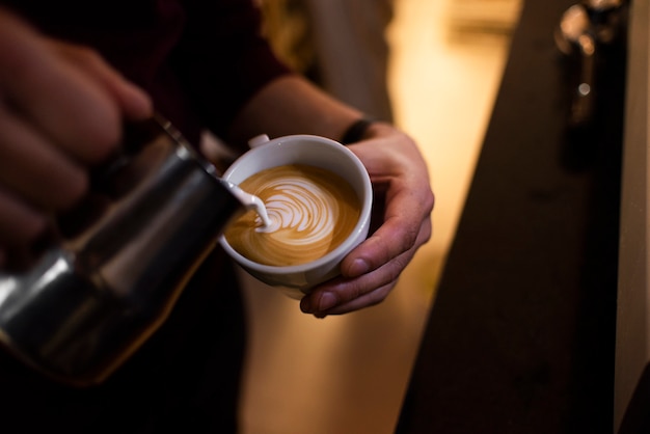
> Work out how far the spot at pixel [205, 231] is from the white ceramic cup at [315, 158].
a) 4 inches
b) 3 inches
c) 7 inches
a
> quick q: the white ceramic cup at [315, 158] farther from cam than the spot at pixel [292, 106]?
a) Yes
b) No
b
> Estimate the camera's range to the cup rim at [341, 246].
a) 9 inches
b) 19 inches
b
> What's the distance to the spot at pixel [21, 68] from the camera position?
a) 14 inches
b) 7 inches
c) 27 inches
d) 54 inches
a
